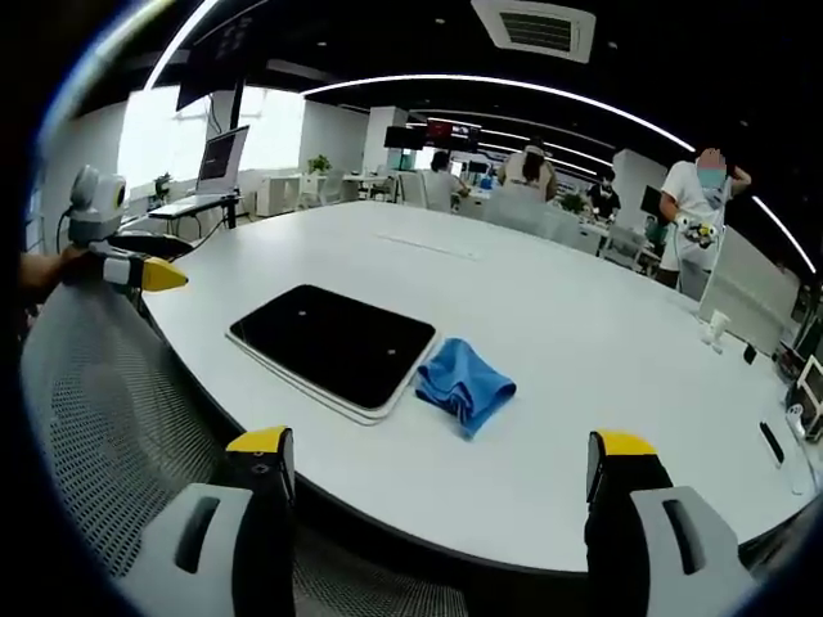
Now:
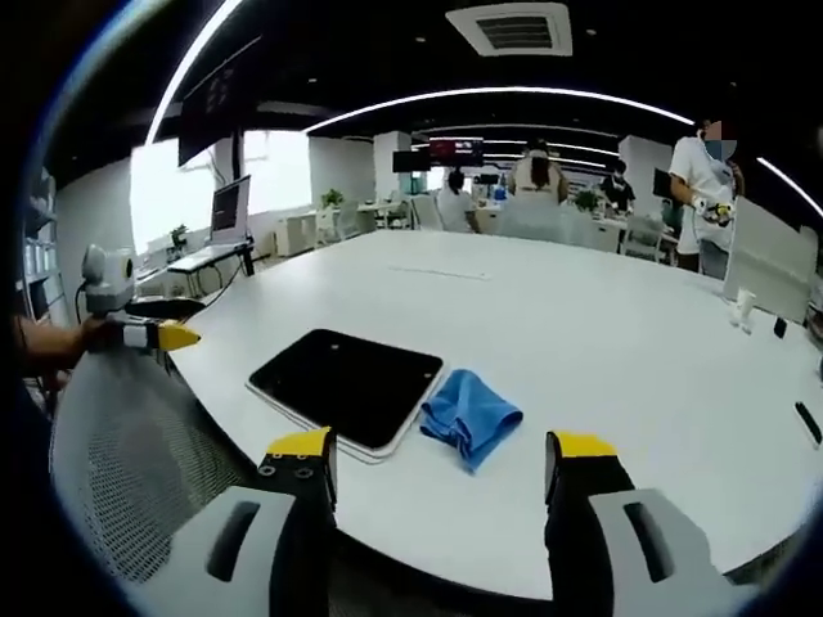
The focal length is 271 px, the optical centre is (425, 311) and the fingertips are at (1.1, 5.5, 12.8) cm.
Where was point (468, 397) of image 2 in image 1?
[467, 364]
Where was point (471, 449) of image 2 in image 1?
[471, 414]
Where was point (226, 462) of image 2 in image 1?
[201, 418]
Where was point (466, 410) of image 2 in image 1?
[465, 377]
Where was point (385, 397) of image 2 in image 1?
[377, 358]
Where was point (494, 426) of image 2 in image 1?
[491, 395]
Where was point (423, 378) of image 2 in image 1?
[416, 344]
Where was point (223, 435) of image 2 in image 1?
[198, 387]
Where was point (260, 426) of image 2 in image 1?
[240, 378]
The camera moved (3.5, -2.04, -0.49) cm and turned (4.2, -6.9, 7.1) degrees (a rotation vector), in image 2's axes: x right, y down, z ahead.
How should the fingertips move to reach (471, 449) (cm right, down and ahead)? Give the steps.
Same point in image 1: (471, 414)
Lens distortion: small
With the camera's turn undone = (471, 414) rotated by (-4.2, 6.9, -7.1) degrees = (522, 432)
Parallax in x = 522 - 471 = 51 px
Pixels from centre = 522 - 425 = 97 px
Depth = (focal length * move right - pixels from centre * move ahead) / parallax = (271 * 3.5 - 97 * (-0.49)) / 51 = (948.5 - (-47.53)) / 51 = 996.03 / 51 = 19.5 cm
Right of the camera: about 3.6 cm
Down from the camera: about 11.0 cm
From the fingertips = (right, down, depth) - fingertips = (3.6, 11.0, 19.5) - (1.1, 5.5, 12.8) = (2.5, 5.5, 6.7) cm
Would the fingertips close on that exact spot? no
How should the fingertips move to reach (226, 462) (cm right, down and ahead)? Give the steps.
Same point in image 1: (201, 418)
Lens distortion: too large to triangulate
Depth by eye: about 18.7 cm
Right of the camera: about -20.2 cm
Down from the camera: about 15.3 cm
From the fingertips = (right, down, depth) - fingertips = (-20.2, 15.3, 18.7) - (1.1, 5.5, 12.8) = (-21.3, 9.8, 5.9) cm
Would the fingertips close on that exact spot? no
